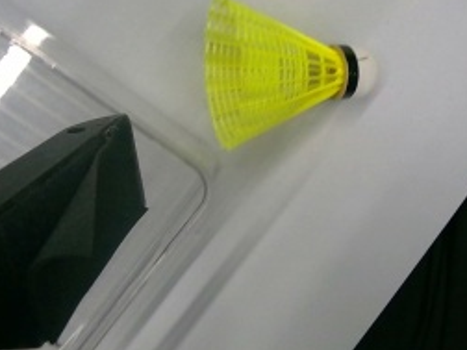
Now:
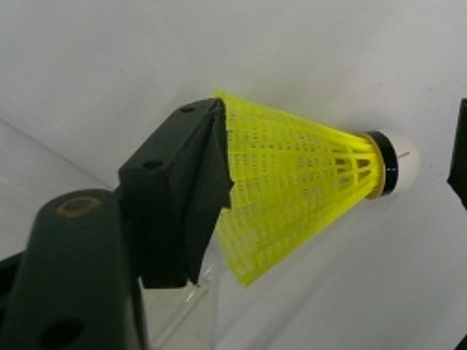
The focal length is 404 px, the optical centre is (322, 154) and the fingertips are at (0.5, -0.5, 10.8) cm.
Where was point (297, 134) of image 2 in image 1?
[281, 41]
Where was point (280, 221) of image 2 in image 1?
[259, 107]
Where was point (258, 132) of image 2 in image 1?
[251, 34]
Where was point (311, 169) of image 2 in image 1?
[288, 70]
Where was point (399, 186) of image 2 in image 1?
[359, 90]
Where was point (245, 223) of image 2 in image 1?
[232, 103]
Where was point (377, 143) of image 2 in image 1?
[345, 55]
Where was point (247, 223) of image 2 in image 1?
[233, 104]
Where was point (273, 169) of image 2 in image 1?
[259, 66]
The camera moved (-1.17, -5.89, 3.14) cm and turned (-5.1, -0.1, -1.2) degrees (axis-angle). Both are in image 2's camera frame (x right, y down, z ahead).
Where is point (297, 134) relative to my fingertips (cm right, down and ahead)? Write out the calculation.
Same point in image 1: (281, 41)
Lens distortion: small
Without the rotation = (281, 41) rotated by (5.1, 0.1, 1.2) degrees = (283, 0)
Disparity in y = 0 − 134 = -134 px
Pixels from centre = 0 − 154 = -154 px
Depth = (focal length × move down − pixels from centre × move ahead) / disparity = (404 × (-5.89) − (-154) × 3.14) / (-134) = (-2379.56 − (-483.56)) / (-134) = -1896 / (-134) = 14.1 cm
Right of the camera = (x − centre x) × depth / focal length = (297 − 322) × 14.1 / 404 = -0.9 cm
Down from the camera = (y − centre y) × depth / focal length = (134 − 154) × 14.1 / 404 = -0.7 cm
From the fingertips = (right, down, depth) − fingertips = (-0.9, -0.7, 14.1) − (0.5, -0.5, 10.8) = (-1.4, -0.2, 3.3) cm
Between the fingers? no
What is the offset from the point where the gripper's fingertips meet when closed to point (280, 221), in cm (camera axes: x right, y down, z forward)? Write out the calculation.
Same point in image 1: (259, 107)
Lens distortion: small
Without the rotation = (259, 107) rotated by (5.1, 0.1, 1.2) degrees = (260, 69)
Disparity in y = 69 − 221 = -152 px
Pixels from centre = 69 − 154 = -85 px
Depth = (focal length × move down − pixels from centre × move ahead) / disparity = (404 × (-5.89) − (-85) × 3.14) / (-152) = (-2379.56 − (-266.9)) / (-152) = -2112.66 / (-152) = 13.9 cm
Right of the camera = (x − centre x) × depth / focal length = (280 − 322) × 13.9 / 404 = -1.4 cm
Down from the camera = (y − centre y) × depth / focal length = (221 − 154) × 13.9 / 404 = 2.3 cm
From the fingertips = (right, down, depth) − fingertips = (-1.4, 2.3, 13.9) − (0.5, -0.5, 10.8) = (-1.9, 2.8, 3.1) cm
Between the fingers? no
